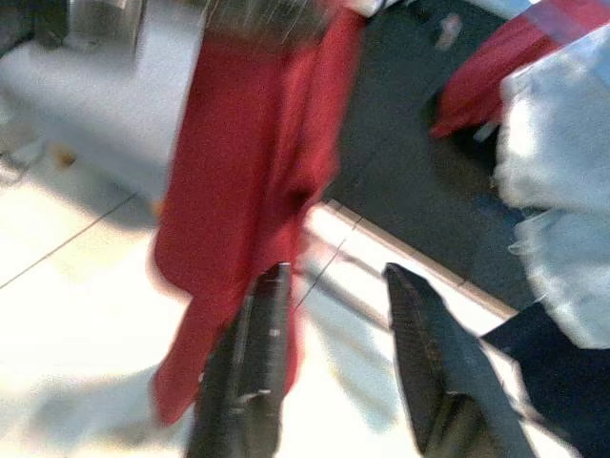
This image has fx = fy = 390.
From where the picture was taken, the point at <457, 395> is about 7 centimetres away.
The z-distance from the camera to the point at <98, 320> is 82 centimetres.
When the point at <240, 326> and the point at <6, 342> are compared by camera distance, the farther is the point at <6, 342>.
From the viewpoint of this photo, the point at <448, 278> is 111 centimetres away.
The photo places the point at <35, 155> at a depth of 103 centimetres.
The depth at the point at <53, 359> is 76 centimetres.
